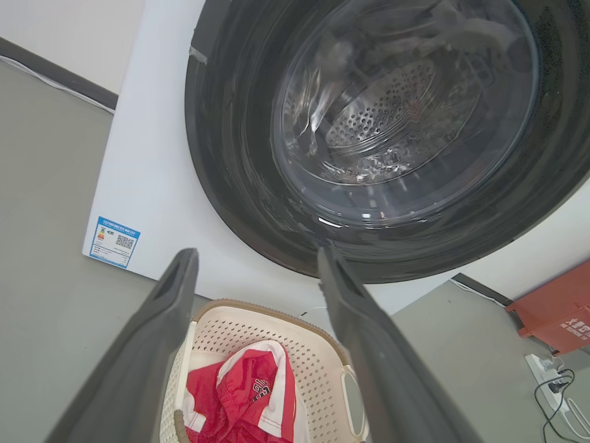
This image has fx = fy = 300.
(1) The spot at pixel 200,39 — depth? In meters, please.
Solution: 0.284
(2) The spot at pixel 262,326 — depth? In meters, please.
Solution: 0.538
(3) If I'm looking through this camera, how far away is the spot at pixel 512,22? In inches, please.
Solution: 12.3
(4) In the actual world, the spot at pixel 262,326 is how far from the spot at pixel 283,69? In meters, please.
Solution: 0.416
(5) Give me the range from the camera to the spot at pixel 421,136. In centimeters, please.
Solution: 44.0
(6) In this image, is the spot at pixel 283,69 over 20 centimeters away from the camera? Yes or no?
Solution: Yes.
